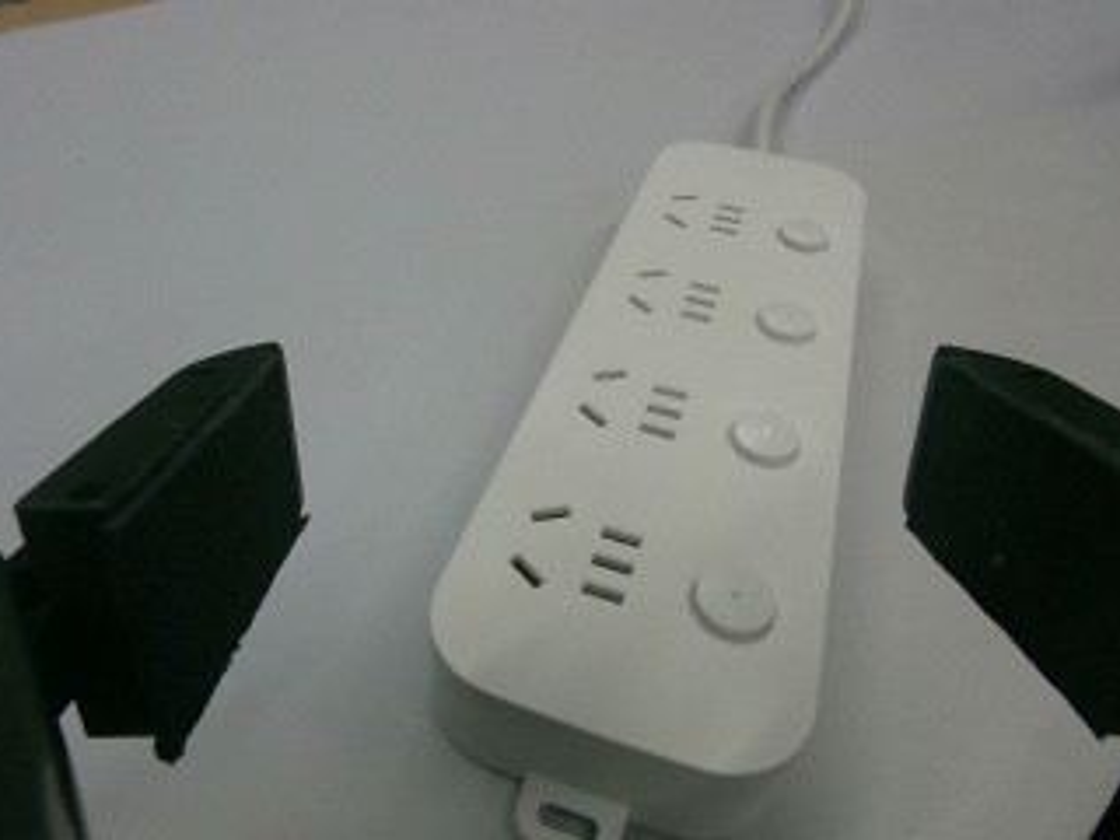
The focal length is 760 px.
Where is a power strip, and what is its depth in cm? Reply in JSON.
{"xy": [628, 603], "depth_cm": 14.1}
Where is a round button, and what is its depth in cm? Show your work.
Location: (733, 596)
Opposite edges: (694, 603), (775, 603)
Span in the image = 775 - 694 = 81 px
True span ≈ 1.5 cm
Distance = focal length * true span / span in the image = 760 * 1.5 / 81 = 14.1 cm
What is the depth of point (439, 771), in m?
0.146
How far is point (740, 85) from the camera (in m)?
0.376
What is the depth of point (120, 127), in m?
0.325
